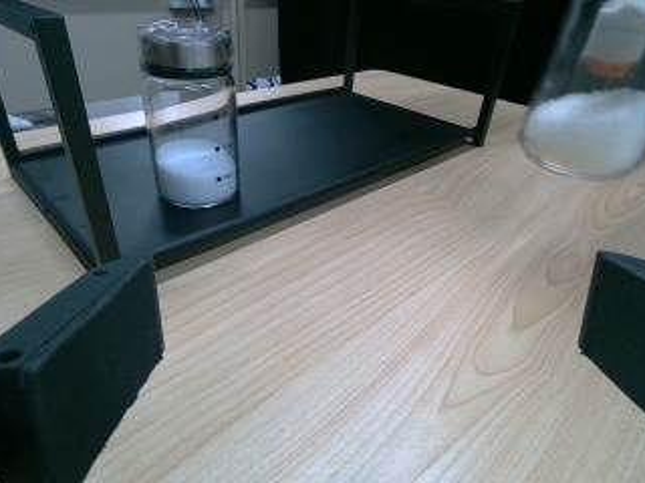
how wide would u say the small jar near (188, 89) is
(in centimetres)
about 5.9 centimetres

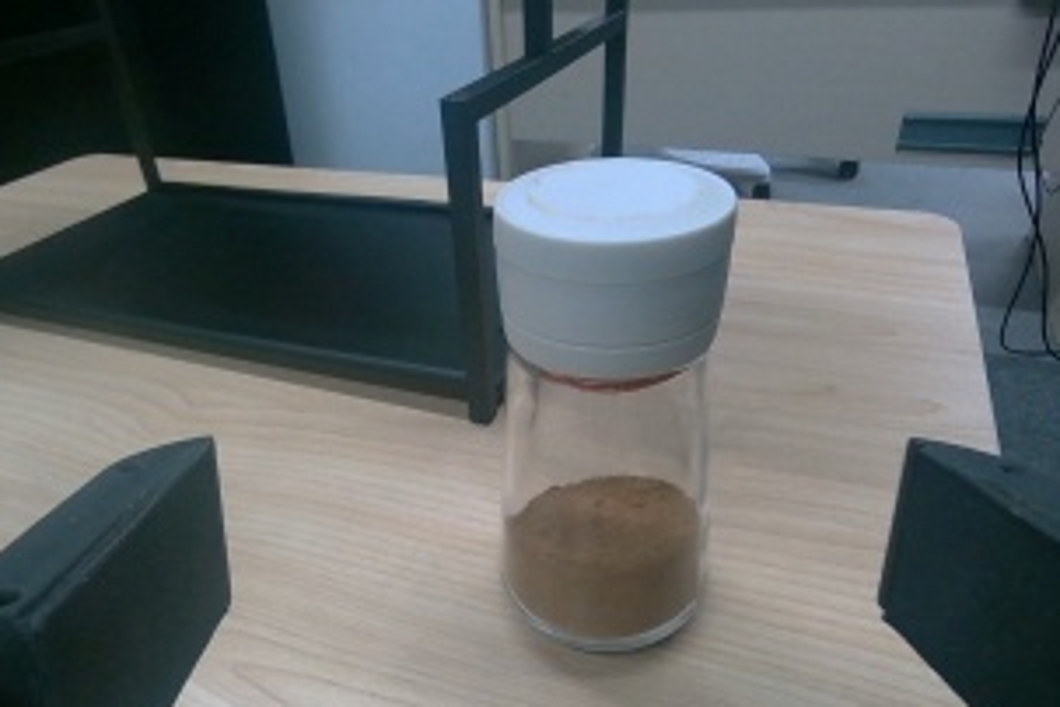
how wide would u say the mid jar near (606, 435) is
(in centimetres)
about 6.0 centimetres

